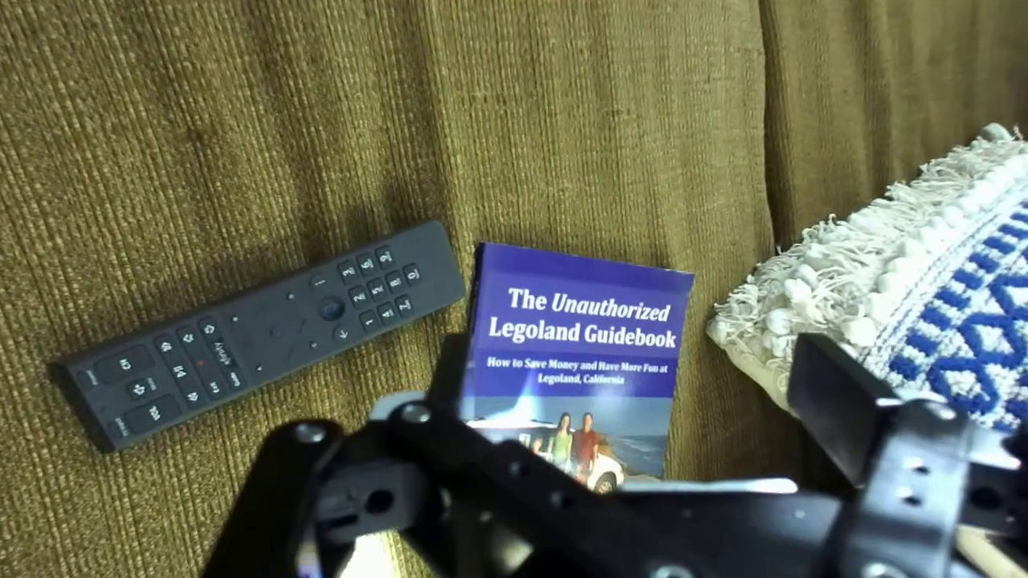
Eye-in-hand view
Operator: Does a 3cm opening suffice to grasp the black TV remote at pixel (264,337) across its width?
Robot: no
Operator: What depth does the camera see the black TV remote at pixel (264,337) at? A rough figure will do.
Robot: 27cm
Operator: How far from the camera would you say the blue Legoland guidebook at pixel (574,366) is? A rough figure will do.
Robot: 36cm
